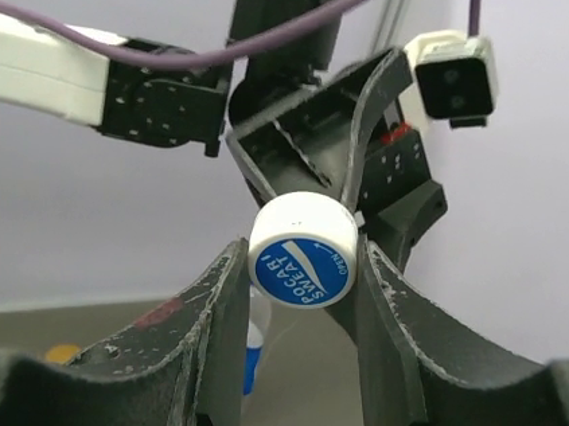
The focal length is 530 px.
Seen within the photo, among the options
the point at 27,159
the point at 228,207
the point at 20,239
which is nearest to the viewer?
the point at 27,159

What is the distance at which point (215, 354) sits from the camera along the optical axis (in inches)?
3.60

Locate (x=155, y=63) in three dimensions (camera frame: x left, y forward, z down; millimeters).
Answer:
(71, 292, -83)

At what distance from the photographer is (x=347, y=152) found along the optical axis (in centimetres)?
24.1

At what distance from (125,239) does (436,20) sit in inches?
24.96

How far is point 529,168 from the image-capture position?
2.336 ft

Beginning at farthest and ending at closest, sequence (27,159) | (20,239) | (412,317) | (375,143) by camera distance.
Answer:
(20,239) → (27,159) → (375,143) → (412,317)

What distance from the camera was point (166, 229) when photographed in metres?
0.932

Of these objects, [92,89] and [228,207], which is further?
[228,207]

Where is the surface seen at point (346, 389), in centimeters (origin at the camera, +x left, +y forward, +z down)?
(-9.7, 83.2, 27.4)

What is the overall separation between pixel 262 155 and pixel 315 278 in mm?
129

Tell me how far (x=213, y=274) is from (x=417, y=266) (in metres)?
0.806

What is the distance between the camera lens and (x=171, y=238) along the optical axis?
3.109ft

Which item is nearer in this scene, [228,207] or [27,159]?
[27,159]

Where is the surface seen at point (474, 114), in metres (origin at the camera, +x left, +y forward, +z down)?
(-0.111, 0.298, -0.057)

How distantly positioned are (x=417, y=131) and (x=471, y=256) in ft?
1.786

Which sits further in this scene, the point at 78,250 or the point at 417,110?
the point at 78,250

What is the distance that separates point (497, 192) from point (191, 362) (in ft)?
2.477

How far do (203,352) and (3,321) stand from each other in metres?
0.793

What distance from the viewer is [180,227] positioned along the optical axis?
945 millimetres

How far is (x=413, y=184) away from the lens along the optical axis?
1.026 ft

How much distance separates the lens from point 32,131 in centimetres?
75.2

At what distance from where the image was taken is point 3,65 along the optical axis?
1.020 feet
